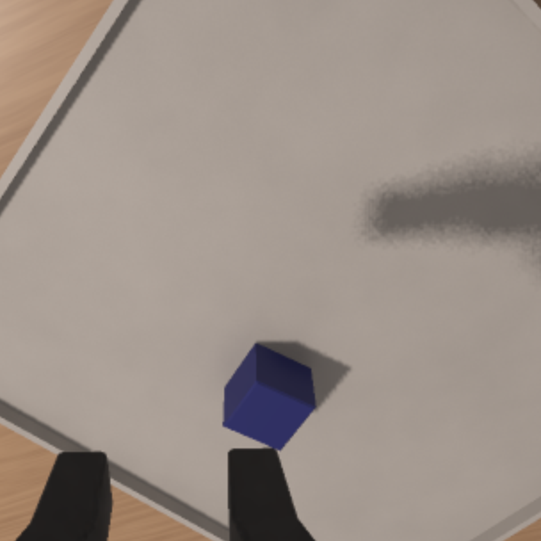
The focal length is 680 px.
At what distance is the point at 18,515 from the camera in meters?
0.311

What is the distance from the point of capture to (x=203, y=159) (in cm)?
22.7

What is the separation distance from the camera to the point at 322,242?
0.244m

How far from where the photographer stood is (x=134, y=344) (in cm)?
26.2

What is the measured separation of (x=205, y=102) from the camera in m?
0.219

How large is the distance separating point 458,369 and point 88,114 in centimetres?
16.8

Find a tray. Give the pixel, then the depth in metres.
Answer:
(337, 228), 0.241 metres

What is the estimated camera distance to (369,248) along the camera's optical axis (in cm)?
24.5

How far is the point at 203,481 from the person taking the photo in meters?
0.299

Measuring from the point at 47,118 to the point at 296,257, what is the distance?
9.6 centimetres

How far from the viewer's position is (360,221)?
24.0cm

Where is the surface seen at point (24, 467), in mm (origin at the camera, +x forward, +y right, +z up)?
(296, -113, -90)

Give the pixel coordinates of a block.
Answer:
(269,397)

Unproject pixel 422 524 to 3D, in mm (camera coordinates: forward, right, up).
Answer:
(315, 71, -119)
